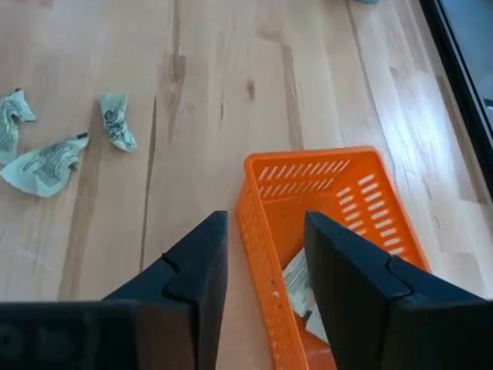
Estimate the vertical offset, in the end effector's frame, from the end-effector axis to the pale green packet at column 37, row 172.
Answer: Down 0.024 m.
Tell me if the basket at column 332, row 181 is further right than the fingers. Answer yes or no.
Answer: Yes.
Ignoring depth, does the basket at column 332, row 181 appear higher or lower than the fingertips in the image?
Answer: Higher.
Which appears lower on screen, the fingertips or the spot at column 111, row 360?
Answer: The spot at column 111, row 360.
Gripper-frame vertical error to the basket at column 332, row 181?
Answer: Down 0.054 m.
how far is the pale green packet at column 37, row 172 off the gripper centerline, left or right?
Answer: Left 0.136 m.
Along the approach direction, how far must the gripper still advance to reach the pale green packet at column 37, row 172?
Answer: 0.110 m.
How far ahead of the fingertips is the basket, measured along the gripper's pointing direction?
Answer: 0.168 m.
